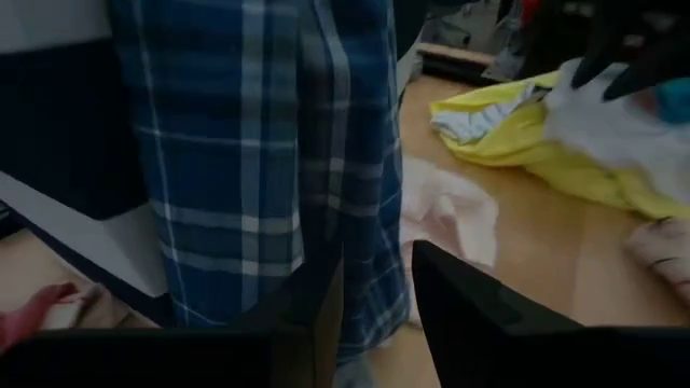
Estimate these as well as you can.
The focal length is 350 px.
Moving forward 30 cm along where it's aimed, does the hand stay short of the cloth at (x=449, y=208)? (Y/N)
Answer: N
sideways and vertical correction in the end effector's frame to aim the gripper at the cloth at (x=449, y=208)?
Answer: right by 8.1 cm, down by 6.2 cm
